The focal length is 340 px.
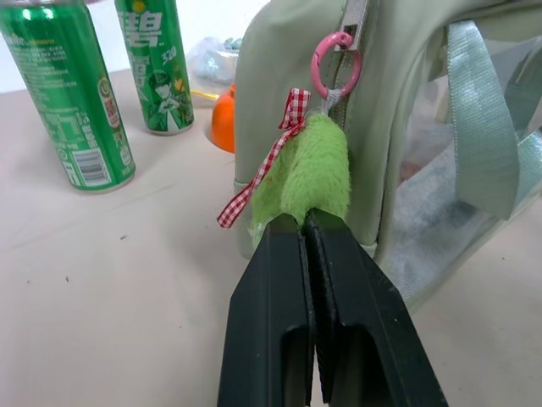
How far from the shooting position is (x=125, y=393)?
0.510ft

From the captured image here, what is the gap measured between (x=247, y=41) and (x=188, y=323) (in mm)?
146

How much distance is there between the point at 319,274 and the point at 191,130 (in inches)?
13.56

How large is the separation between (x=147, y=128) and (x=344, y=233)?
346mm

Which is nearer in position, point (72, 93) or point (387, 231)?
point (387, 231)

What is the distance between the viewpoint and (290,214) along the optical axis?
0.319 feet

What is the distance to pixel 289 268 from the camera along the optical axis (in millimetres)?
68

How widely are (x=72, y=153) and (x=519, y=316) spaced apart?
1.066ft

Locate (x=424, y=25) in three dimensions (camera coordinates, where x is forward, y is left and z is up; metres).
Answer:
(0.101, -0.046, 0.054)

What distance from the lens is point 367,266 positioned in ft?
0.227

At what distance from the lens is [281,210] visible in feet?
0.349

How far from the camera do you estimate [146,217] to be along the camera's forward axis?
0.260 metres

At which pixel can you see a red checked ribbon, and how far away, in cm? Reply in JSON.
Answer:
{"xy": [271, 153], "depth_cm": 11.7}

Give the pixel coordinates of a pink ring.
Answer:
(334,61)

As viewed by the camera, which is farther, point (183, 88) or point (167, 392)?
point (183, 88)

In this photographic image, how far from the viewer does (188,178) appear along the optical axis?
0.305 metres

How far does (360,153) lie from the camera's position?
0.117m

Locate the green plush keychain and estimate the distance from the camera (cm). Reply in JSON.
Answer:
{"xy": [308, 170], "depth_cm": 9.9}

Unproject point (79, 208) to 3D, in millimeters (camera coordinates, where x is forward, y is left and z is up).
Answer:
(272, 159, -4)

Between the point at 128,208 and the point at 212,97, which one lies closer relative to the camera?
the point at 128,208
